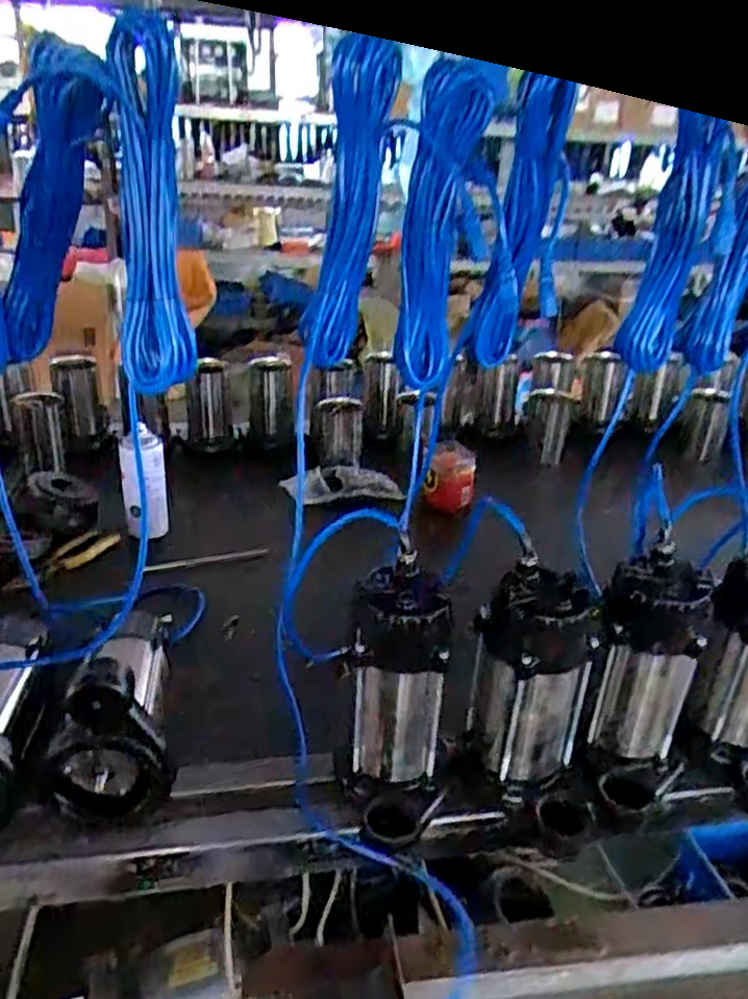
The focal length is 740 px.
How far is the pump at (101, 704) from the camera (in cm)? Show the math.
Edges: (133, 613), (144, 815)
Physical size ≈ 20.5 cm
Size in the image = √((144 - 133)² + (815 - 613)²) = 202 px
Depth = focal length · physical size / size in the image = 740 · 20.5 / 202 = 75.1 cm
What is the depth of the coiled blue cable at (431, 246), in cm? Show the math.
Edges: (464, 58), (416, 390)
Physical size ≈ 40.2 cm
Size in the image = √((464 - 416)² + (390 - 58)²) = 335 px
Depth = focal length · physical size / size in the image = 740 · 40.2 / 335 = 88.8 cm
